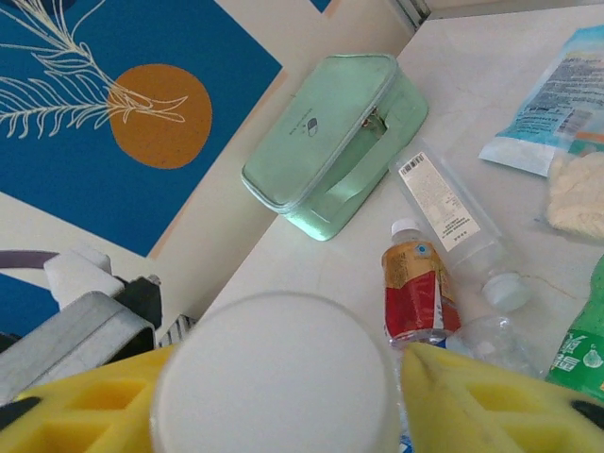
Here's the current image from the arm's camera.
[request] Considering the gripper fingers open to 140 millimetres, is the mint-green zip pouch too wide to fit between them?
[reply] yep
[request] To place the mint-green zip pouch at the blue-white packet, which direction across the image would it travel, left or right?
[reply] right
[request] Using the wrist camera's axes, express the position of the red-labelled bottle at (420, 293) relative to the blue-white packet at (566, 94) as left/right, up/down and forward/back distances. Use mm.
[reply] left 153 millimetres / down 184 millimetres / back 35 millimetres
